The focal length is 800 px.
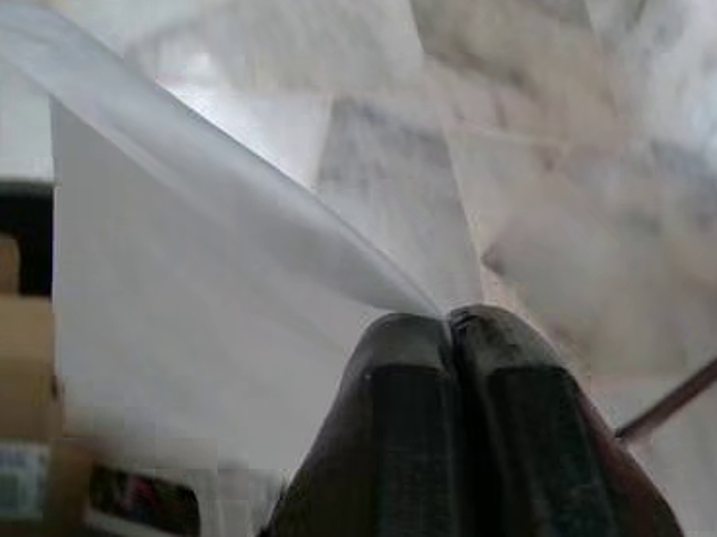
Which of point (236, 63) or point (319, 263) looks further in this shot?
point (236, 63)

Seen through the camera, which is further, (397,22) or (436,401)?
(397,22)

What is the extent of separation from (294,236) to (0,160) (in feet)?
2.202

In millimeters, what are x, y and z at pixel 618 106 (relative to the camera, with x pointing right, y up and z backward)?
(352, 219, -1055)

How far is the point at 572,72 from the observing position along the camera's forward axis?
1029 millimetres

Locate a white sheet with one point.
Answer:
(199, 322)

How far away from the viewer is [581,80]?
3.387ft

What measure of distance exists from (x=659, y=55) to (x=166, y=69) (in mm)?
721

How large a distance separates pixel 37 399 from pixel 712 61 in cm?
113.3

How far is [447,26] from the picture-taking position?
951 millimetres

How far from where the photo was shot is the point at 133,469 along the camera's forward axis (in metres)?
0.442

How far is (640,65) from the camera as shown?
1101 mm

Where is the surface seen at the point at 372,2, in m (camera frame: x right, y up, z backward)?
(0.016, 0.306, -0.912)

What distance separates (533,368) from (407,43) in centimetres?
89.0

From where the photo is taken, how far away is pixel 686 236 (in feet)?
3.425

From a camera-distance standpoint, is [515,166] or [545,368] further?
[515,166]

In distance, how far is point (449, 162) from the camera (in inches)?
35.33

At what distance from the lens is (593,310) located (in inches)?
36.50
